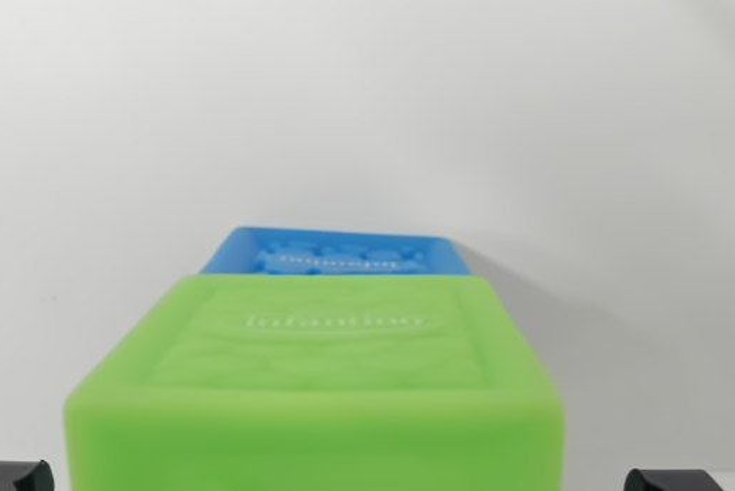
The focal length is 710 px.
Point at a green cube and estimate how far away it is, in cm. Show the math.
Pixel: (308, 456)
Edges: (69, 454), (560, 454)
Span in the image = 560 - 69 = 491 px
True span ≈ 5.3 cm
Depth = focal length × true span / span in the image = 710 × 5.3 / 491 = 7.7 cm
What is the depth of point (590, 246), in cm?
17.7
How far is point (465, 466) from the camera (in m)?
0.078
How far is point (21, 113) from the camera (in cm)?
16.7
